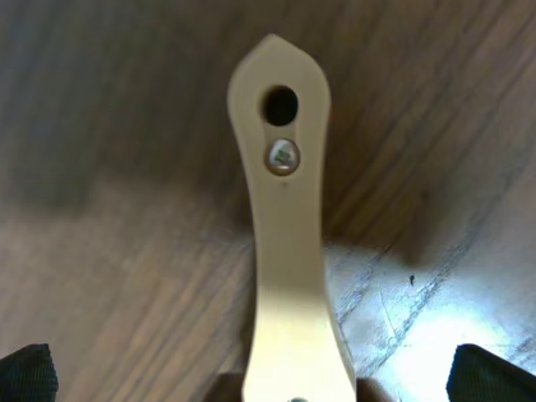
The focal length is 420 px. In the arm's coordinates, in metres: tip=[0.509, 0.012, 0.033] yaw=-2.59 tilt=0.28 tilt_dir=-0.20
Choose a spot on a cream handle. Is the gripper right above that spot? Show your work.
Cream handle: pixel (299, 370)
Where the gripper would land: (266, 330)
Offset right in the picture ≈ 0.010 m
Offset up in the picture ≈ -0.012 m
Picture right, in the arm's axes = (cos(yaw), sin(yaw)) = (cos(-2.59), sin(-2.59)) = (-0.852, -0.524)
Picture up, in the arm's axes = (-sin(yaw), cos(yaw)) = (0.524, -0.852)
Move = offset right × picture right + offset up × picture up = 0.010 × (-0.852, -0.524) + (-0.012) × (0.524, -0.852) = (-0.015, 0.005) m
Target = tip + move = (0.509, 0.012) + (-0.015, 0.005) = (0.494, 0.017) m
Length of the move = √((-0.015)² + 0.005²) = 0.016 m
Lined up (within 0.02 m)? 0.016 < 0.02, so yes
